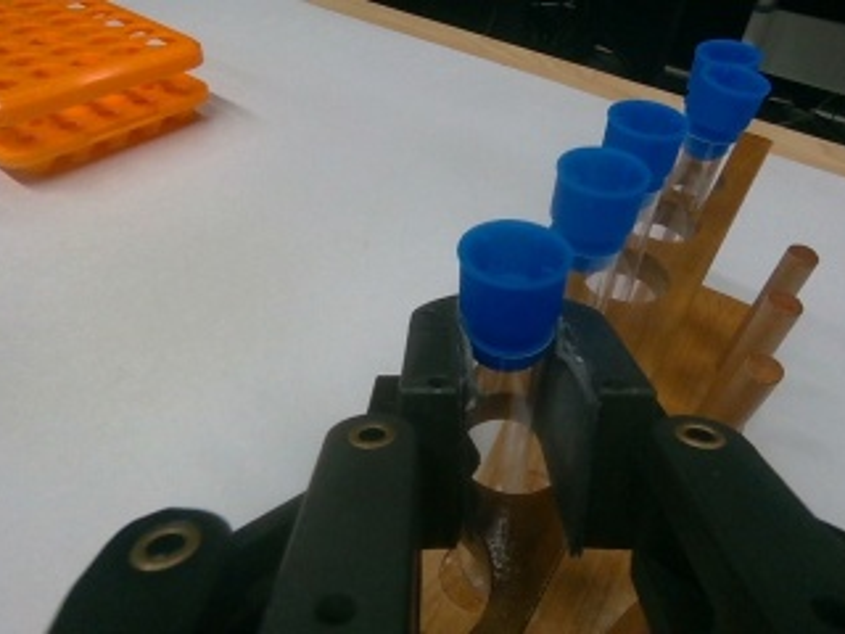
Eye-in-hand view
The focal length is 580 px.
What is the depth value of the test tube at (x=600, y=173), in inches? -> 3.3in
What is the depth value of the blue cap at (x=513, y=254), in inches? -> 3.1in
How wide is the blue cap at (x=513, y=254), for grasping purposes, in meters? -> 0.013m
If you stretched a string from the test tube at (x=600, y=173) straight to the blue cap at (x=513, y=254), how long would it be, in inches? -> 0.8in
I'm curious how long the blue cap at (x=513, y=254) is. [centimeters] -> 2.1cm
